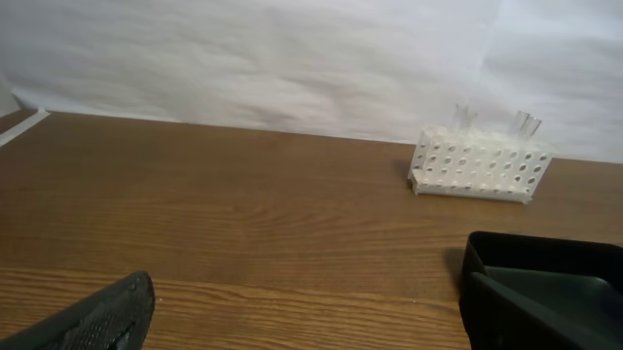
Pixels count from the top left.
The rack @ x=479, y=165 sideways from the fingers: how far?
22.9 cm to the right
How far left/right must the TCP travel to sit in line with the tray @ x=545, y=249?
24.3 cm to the right
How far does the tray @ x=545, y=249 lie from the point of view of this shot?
33.3 cm
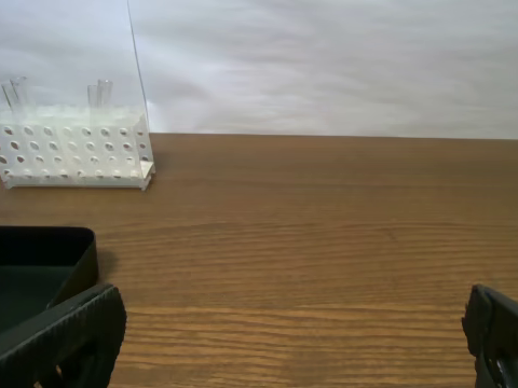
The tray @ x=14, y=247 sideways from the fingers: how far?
25.7 cm to the left
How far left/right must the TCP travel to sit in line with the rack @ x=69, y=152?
28.1 cm to the left
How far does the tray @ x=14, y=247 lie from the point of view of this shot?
31.9 cm
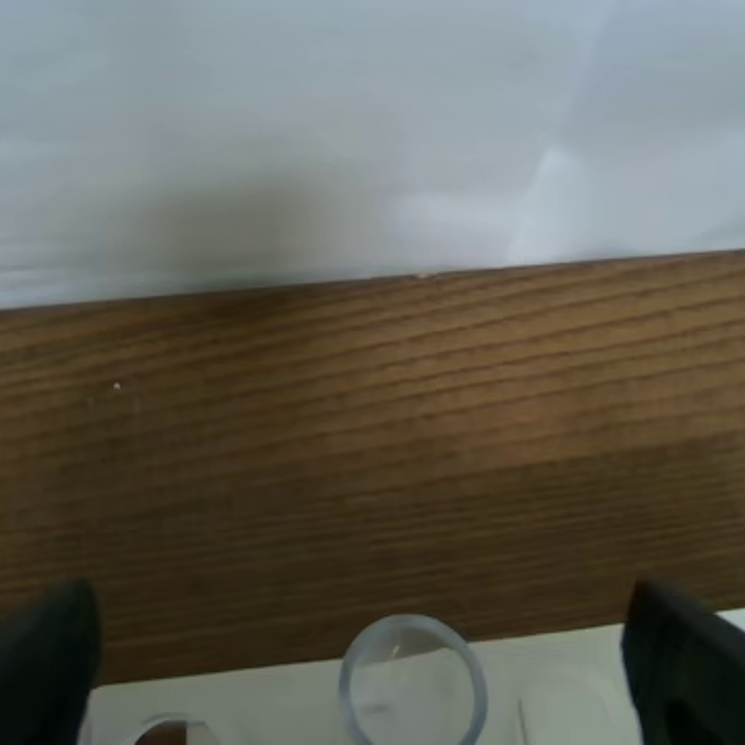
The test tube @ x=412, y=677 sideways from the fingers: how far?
1.2 cm to the right
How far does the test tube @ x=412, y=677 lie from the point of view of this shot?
18.9 cm
